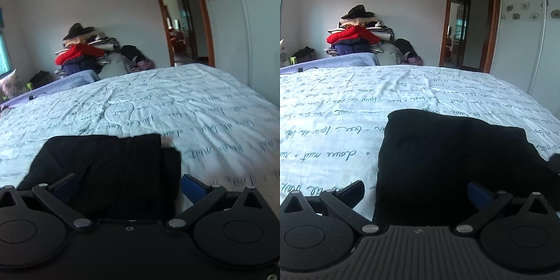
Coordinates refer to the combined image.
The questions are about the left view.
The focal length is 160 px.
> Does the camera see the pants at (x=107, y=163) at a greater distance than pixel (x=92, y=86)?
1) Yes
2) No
2) No
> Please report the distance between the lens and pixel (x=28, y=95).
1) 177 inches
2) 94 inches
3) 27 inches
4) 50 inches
4) 50 inches
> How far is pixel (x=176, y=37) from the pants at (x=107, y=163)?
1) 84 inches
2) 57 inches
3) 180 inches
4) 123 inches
3) 180 inches
